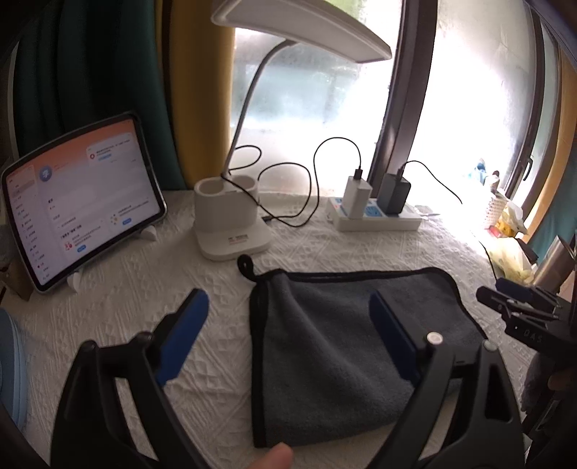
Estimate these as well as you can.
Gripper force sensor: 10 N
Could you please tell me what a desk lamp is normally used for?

Lighting up a work area.

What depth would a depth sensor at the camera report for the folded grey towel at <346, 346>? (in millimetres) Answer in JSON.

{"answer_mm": 189}

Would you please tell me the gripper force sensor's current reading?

The gripper force sensor reads 10 N.

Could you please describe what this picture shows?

A dark grey cloth with black edging lies on a light-coloured table by a bright window, with a tablet, a white desk lamp and a power strip behind it, and black and blue gripper jaws in the foreground.

